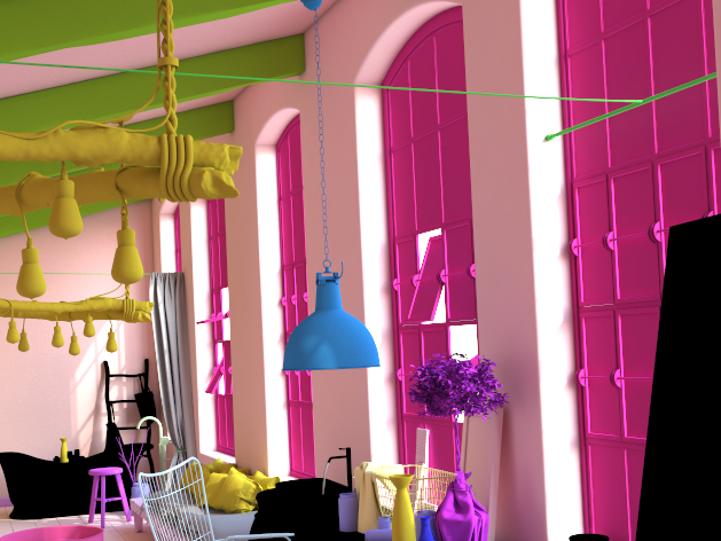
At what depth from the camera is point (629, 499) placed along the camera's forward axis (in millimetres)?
4401

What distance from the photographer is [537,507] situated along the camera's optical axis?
4.67 meters

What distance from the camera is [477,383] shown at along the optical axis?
470cm

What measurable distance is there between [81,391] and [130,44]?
7.36 m

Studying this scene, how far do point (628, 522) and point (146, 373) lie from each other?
9.46 m

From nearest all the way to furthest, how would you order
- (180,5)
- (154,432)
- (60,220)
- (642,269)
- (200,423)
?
(60,220) < (642,269) < (180,5) < (200,423) < (154,432)

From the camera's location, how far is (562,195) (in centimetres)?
478

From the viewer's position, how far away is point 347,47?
676cm

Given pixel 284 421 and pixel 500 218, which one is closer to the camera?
pixel 500 218

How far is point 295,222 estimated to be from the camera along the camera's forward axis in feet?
28.0

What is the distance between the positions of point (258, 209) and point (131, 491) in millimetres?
4667

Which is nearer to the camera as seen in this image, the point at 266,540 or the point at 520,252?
the point at 520,252

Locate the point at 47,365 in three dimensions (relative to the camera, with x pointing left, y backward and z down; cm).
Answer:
(395, -1263, 119)

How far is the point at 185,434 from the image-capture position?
11.2m

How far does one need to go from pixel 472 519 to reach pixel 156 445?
914cm

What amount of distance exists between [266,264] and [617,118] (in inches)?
187

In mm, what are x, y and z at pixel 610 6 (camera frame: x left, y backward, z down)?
(-1079, -4507, -1141)

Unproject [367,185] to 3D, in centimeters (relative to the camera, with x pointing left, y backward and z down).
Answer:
(-4, -666, -55)

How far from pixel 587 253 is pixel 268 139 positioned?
4.63 m

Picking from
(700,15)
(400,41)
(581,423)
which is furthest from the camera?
(400,41)

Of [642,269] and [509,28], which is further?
[509,28]

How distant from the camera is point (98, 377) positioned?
1285 centimetres

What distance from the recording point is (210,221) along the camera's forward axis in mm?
11224
